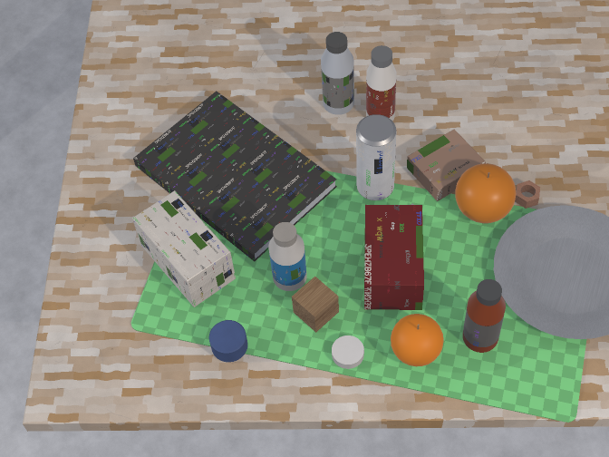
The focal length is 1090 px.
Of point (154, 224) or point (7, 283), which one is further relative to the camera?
point (7, 283)

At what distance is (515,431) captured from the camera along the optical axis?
2.332 metres

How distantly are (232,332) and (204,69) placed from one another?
47.9 centimetres

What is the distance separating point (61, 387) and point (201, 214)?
0.303 meters

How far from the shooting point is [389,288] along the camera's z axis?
1.388 metres

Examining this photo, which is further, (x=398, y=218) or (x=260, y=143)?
(x=260, y=143)

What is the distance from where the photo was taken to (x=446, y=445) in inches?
91.40

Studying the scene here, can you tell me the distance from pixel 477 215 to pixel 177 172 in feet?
1.404

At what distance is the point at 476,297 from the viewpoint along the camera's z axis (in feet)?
4.332

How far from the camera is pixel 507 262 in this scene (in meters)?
1.452

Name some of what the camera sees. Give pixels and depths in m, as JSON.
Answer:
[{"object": "book", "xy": [235, 173], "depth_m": 1.545}, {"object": "box", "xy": [442, 163], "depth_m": 1.525}, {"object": "cylinder", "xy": [228, 341], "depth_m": 1.389}, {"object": "plate", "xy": [572, 272], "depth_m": 1.449}]

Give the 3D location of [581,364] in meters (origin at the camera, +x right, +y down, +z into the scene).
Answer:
(0.353, 0.173, 1.380)

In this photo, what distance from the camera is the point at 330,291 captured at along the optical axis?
1406 mm

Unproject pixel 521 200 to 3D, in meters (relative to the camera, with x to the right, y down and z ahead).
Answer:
(0.302, -0.038, 1.506)

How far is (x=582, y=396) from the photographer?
1.358 meters

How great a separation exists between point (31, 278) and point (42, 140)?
41.7 centimetres

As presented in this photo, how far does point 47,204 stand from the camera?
2.714 metres

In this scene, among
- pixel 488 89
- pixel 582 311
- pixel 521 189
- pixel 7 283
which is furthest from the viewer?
pixel 7 283
